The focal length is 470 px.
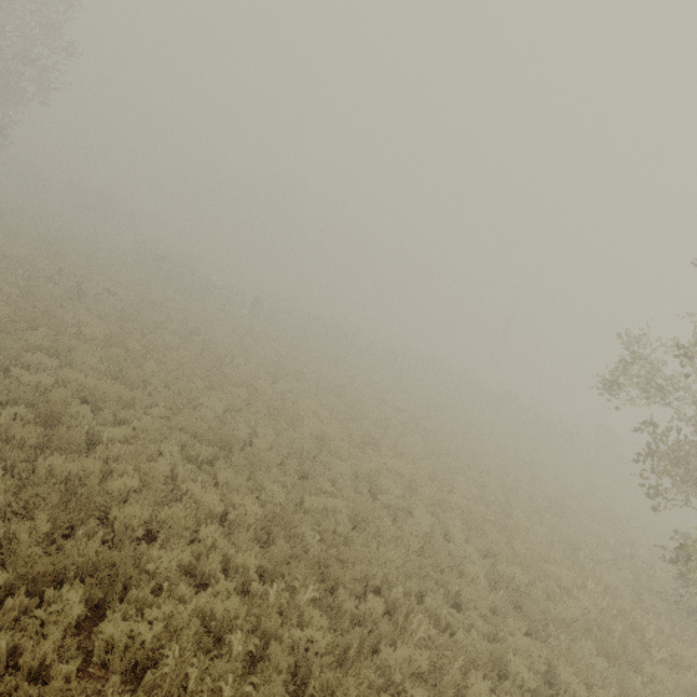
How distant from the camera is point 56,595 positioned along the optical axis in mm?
5687

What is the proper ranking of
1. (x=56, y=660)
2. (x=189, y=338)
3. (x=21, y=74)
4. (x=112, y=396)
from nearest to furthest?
(x=56, y=660) → (x=112, y=396) → (x=189, y=338) → (x=21, y=74)

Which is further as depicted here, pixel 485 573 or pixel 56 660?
pixel 485 573

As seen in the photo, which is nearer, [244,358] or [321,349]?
[244,358]

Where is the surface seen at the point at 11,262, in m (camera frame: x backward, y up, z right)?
(-19.16, 3.47, -13.43)

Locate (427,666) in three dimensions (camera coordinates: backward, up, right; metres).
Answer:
(-6.34, -4.20, 1.05)

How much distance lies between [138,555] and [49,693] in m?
2.31

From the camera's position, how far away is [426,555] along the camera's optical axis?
9846 mm

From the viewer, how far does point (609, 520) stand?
18266 millimetres

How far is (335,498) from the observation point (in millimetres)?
10958

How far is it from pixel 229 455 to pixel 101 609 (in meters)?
4.96

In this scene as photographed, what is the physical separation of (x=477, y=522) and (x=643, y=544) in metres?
8.40

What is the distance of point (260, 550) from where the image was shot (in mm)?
7797

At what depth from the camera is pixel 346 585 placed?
25.3ft

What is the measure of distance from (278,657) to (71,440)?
5.01 meters

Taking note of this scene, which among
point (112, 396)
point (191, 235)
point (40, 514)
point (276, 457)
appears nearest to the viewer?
point (40, 514)

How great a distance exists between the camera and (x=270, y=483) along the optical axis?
32.8ft

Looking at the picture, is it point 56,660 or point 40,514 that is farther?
point 40,514

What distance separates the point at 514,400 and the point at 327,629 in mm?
33448

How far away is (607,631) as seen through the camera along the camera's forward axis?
10019 mm

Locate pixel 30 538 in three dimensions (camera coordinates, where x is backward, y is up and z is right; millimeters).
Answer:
(-5787, -2245, -3771)

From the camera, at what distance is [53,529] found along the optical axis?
254 inches
